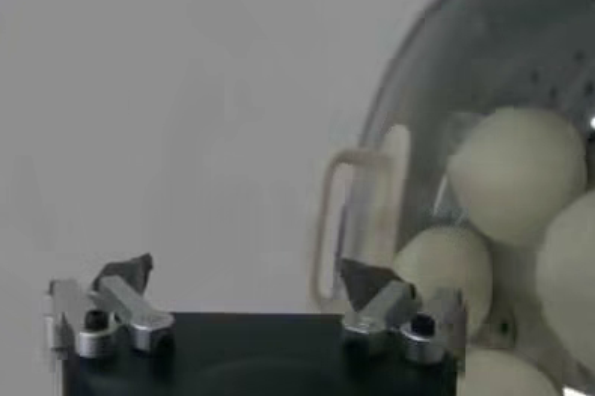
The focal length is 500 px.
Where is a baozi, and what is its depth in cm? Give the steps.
Location: (520, 170)
Edge pixels: (470, 220), (565, 119)
Size in pixels = √((565 − 470)² + (220 − 119)²) = 139 px
True size ≈ 7.2 cm
Distance = focal length × true size ÷ size in pixels = 500 × 7.2 ÷ 139 = 25.9 cm
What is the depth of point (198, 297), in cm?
60.9
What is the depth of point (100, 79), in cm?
61.2
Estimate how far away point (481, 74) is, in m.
0.32
